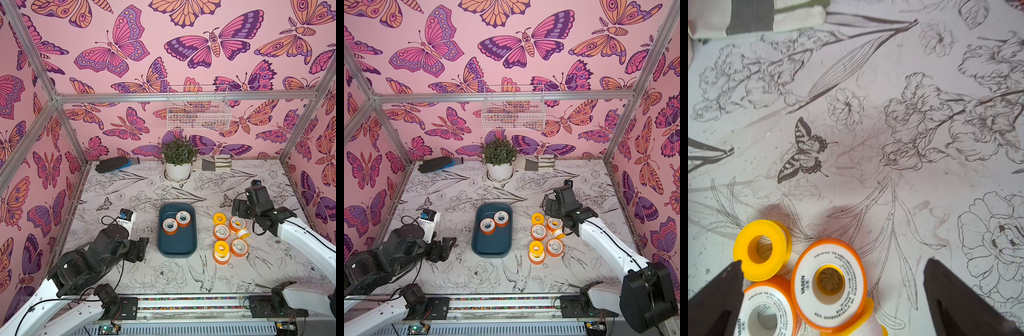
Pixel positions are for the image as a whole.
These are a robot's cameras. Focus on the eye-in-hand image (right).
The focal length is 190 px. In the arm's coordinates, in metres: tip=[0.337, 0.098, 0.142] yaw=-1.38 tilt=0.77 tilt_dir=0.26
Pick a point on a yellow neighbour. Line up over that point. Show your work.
Yellow neighbour: pixel (744, 247)
Where the gripper would land: (841, 251)
Offset right in the image ≈ -0.107 m
Offset up in the image ≈ 0.000 m
Image right, in the arm's axes = (cos(yaw), sin(yaw)) = (cos(-1.38), sin(-1.38)) = (0.190, -0.982)
Image up, in the arm's axes = (-sin(yaw), cos(yaw)) = (0.982, 0.190)
Move = offset right · image right + offset up · image up = -0.107 · (0.190, -0.982) + 0.000 · (0.982, 0.190) = (-0.020, 0.105) m
New position = tip + move = (0.337, 0.098) + (-0.020, 0.105) = (0.317, 0.203) m
Distance to move = √((-0.020)² + 0.105²) = 0.107 m
Lined up before the move (within 0.02 m)? 0.107 ≥ 0.02, so no
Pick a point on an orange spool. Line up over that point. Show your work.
Orange spool: pixel (802, 285)
Where the gripper would land: (841, 251)
Offset right in the image ≈ -0.036 m
Offset up in the image ≈ -0.027 m
Image right, in the arm's axes = (cos(yaw), sin(yaw)) = (cos(-1.38), sin(-1.38)) = (0.190, -0.982)
Image up, in the arm's axes = (-sin(yaw), cos(yaw)) = (0.982, 0.190)
Move = offset right · image right + offset up · image up = -0.036 · (0.190, -0.982) + (-0.027) · (0.982, 0.190) = (-0.033, 0.030) m
New position = tip + move = (0.337, 0.098) + (-0.033, 0.030) = (0.304, 0.128) m
Distance to move = √((-0.033)² + 0.030²) = 0.045 m
Lined up before the move (within 0.02 m)? 0.045 ≥ 0.02, so no
